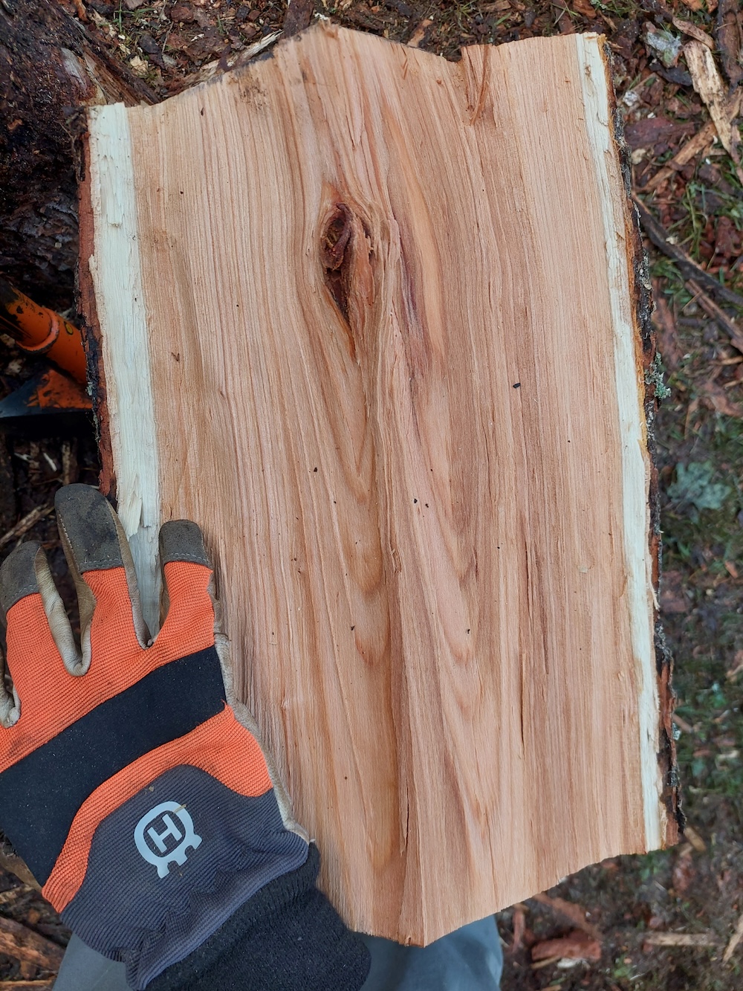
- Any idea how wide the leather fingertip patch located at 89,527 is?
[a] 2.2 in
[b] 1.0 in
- b
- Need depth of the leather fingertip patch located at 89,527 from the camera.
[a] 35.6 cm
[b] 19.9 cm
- a
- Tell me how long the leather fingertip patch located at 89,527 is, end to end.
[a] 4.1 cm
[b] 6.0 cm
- a
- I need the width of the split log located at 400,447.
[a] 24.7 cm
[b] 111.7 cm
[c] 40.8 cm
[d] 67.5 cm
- a
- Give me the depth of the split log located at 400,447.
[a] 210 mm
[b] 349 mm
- b
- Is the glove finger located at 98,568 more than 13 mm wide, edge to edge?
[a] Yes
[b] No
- a
